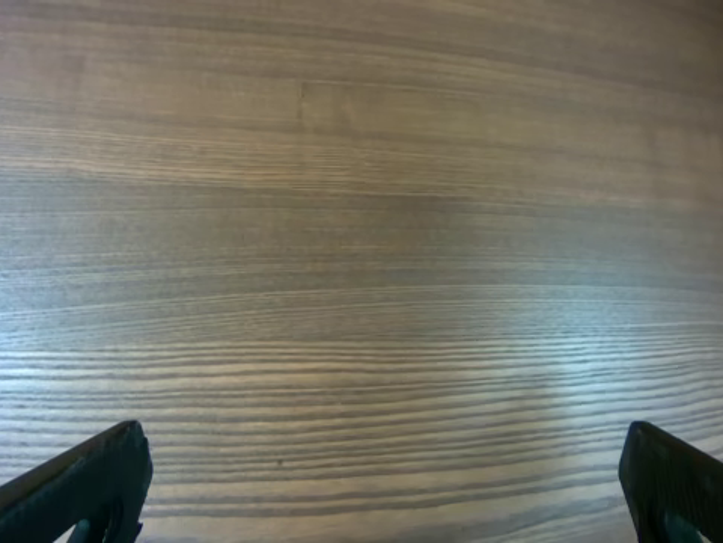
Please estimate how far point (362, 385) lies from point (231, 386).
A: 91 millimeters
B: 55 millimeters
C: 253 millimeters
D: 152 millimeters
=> A
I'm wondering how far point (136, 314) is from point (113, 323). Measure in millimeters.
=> 14 millimeters
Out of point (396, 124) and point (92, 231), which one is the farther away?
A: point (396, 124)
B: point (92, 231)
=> A
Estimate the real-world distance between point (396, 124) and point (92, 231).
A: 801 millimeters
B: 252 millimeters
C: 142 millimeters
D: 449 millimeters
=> B
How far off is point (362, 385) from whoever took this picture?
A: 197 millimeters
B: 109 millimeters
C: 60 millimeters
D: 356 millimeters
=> D
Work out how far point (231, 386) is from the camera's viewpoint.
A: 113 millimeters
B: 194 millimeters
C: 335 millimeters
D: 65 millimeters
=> C
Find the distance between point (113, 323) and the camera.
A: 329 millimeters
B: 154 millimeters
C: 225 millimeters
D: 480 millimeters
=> A
